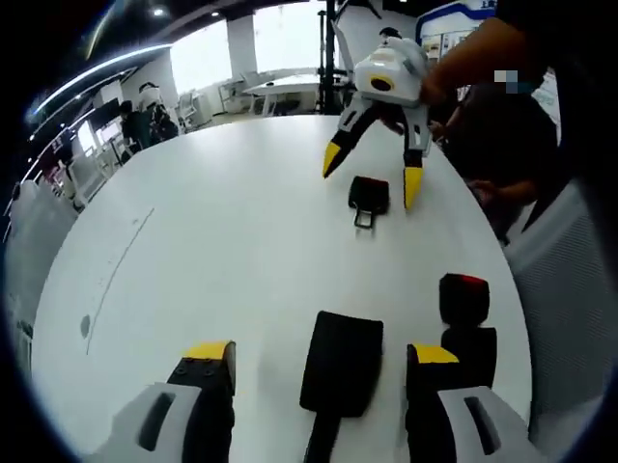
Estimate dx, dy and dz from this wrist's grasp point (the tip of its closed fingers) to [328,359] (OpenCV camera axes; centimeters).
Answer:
(0.3, 1.8, 0.8)

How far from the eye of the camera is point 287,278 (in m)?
0.196

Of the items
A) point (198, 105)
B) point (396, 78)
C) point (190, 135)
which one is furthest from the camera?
point (198, 105)

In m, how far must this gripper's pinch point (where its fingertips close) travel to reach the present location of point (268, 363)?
0.066

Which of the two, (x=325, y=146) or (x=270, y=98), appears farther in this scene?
(x=270, y=98)

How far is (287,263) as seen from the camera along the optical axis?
206 mm

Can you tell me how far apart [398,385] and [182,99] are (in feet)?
14.747

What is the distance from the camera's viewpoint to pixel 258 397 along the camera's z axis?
0.125 meters

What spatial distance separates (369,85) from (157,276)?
341 millimetres

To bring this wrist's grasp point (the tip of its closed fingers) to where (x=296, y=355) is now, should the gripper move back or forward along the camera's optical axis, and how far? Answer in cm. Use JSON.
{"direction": "forward", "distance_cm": 3.4}

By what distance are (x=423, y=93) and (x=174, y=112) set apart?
3.983m

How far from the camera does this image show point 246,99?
10.042ft

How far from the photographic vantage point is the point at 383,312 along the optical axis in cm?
17.2

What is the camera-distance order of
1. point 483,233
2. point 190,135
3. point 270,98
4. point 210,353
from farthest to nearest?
point 270,98, point 190,135, point 483,233, point 210,353

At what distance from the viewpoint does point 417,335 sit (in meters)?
0.155

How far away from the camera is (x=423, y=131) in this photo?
0.637 feet

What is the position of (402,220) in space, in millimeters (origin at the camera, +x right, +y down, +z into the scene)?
(105, -32, 242)

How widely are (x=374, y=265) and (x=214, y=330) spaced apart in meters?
0.169

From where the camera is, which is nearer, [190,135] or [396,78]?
[396,78]

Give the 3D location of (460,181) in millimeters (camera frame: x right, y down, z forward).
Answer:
(270, -122, 309)

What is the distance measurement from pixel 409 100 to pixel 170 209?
38.1 centimetres

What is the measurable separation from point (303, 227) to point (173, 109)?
4016 millimetres

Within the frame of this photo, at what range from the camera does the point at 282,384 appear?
13.4cm

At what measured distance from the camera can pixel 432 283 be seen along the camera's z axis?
18.6cm

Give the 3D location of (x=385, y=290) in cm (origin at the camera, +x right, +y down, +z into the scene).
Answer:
(6.4, 4.3, 18.5)

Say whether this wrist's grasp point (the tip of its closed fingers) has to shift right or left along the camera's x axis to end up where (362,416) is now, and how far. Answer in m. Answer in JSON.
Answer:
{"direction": "right", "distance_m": 0.031}
